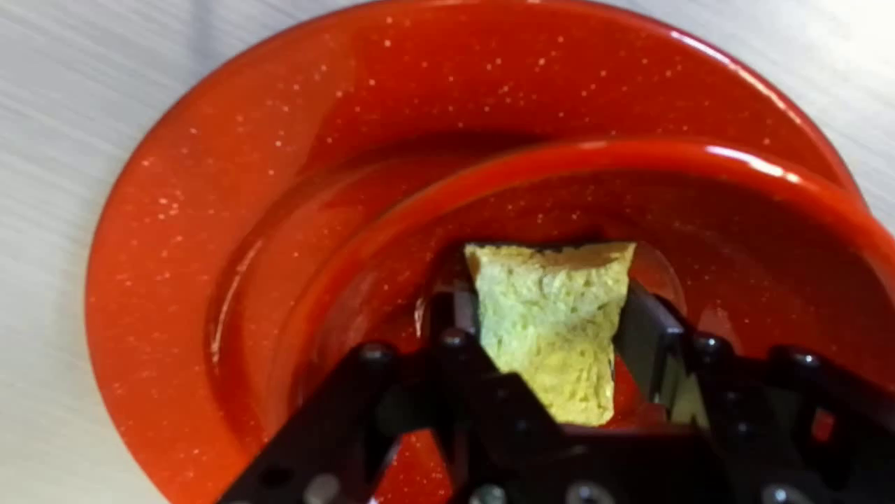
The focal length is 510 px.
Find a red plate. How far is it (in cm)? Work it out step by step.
Position in the image: (399, 88)
Endpoints: (89, 339), (715, 49)
Span in the image = √((715 − 89)² + (339 − 49)²) = 690 px
Real span ≈ 19.9 cm
Depth = focal length × real span ÷ span in the image = 510 × 19.9 ÷ 690 = 14.7 cm
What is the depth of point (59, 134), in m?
0.16
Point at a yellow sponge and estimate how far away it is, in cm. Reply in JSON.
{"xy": [551, 291], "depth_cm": 15.1}
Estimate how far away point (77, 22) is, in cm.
14.7
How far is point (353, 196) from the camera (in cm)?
15.8
